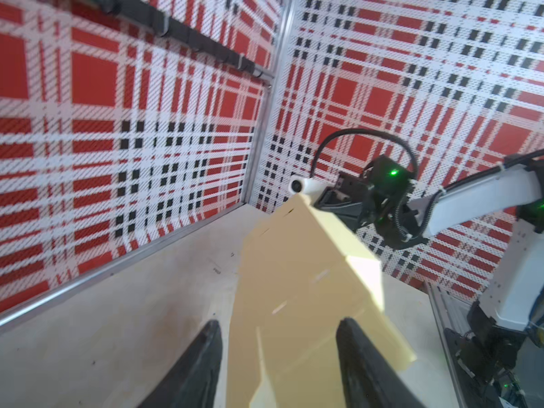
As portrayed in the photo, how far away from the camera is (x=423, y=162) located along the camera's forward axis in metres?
0.704

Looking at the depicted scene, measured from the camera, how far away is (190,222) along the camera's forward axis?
740 mm

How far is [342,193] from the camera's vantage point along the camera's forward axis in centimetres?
36.3

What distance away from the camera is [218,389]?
358mm

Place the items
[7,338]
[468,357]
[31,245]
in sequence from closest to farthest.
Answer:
[7,338] → [31,245] → [468,357]

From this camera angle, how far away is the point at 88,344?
36.7 cm

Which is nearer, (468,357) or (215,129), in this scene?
(468,357)

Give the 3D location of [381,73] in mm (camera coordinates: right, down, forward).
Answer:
(339, -375, 692)

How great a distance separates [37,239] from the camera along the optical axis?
40.7 cm

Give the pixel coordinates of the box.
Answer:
[302, 269]

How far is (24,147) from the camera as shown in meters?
0.340

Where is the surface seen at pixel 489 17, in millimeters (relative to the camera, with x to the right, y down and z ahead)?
(558, -449, 564)

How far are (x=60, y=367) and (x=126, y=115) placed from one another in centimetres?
38.6

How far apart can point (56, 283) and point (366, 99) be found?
0.890 metres

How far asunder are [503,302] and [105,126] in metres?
0.790

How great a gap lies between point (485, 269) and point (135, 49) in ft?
3.505

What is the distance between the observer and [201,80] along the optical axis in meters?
0.563

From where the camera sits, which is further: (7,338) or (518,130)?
(518,130)
